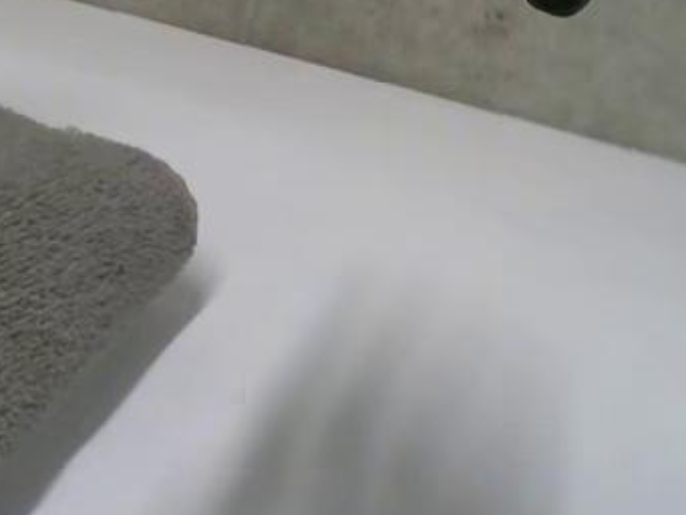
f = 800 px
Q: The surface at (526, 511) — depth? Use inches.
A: 12.4 in
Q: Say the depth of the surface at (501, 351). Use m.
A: 0.389 m
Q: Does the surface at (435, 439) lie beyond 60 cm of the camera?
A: No
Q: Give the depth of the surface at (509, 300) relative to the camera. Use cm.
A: 42.6 cm
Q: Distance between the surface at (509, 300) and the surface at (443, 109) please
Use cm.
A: 25.6 cm
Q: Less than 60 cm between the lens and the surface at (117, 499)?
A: Yes
